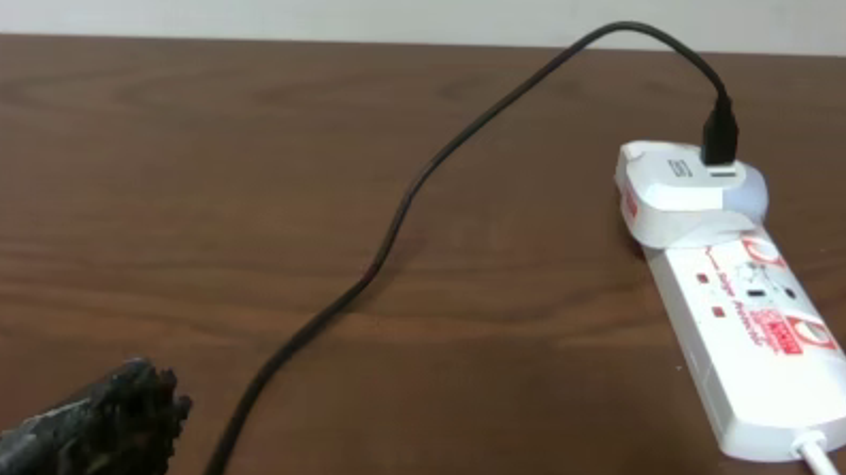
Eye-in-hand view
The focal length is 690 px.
1. In the real world, how long is the white adapter near (774, 373) (m)? Return JSON.
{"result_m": 0.154}
2. depth of the white adapter near (774, 373)
In m, please. Return JSON.
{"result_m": 0.284}
